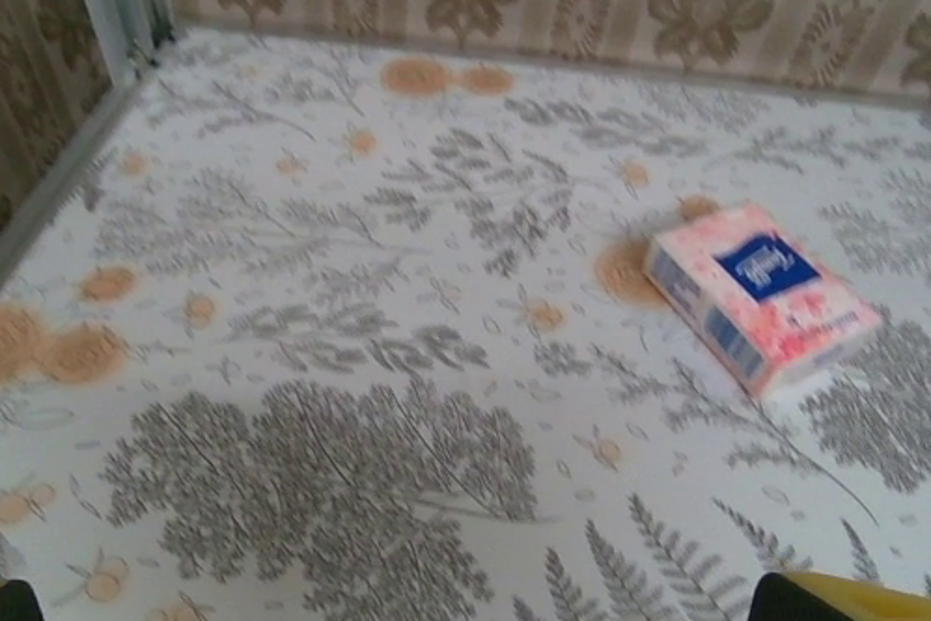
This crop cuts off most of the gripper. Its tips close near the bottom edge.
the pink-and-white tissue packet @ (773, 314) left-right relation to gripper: right
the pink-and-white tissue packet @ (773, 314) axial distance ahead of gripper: 181 millimeters
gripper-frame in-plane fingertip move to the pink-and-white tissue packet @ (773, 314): right by 146 millimeters, then down by 37 millimeters
